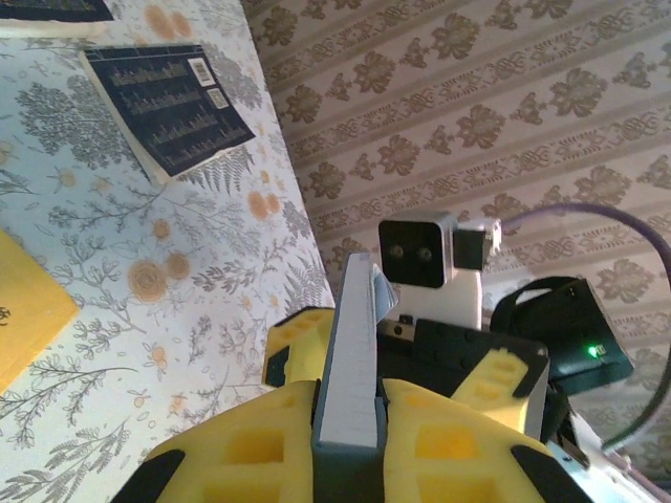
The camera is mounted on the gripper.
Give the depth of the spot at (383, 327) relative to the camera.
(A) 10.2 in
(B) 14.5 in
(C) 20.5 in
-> A
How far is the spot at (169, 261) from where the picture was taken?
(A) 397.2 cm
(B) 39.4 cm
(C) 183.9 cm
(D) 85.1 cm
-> B
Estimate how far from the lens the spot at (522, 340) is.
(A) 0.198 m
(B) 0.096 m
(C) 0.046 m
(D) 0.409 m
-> A
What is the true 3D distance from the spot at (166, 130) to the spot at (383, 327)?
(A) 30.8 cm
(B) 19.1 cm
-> A
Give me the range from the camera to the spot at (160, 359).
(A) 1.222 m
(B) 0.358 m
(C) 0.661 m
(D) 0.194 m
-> B
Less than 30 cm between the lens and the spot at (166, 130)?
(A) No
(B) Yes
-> A
